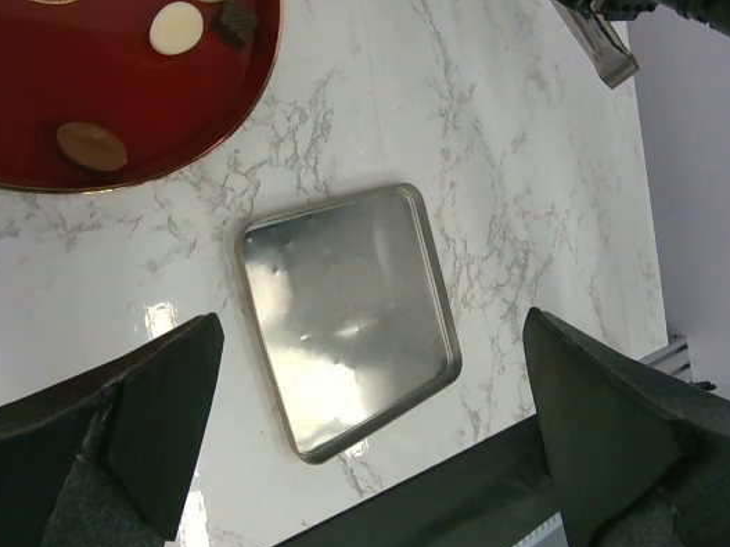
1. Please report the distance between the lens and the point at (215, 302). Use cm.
Approx. 37.1 cm
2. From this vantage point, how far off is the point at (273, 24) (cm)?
Approx. 38.4 cm
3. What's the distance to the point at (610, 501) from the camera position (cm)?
Approx. 9.4 cm
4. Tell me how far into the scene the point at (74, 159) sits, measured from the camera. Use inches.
Approx. 11.9 in
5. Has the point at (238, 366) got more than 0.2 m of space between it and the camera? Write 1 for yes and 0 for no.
1
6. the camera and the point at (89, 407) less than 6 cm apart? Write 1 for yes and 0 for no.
0
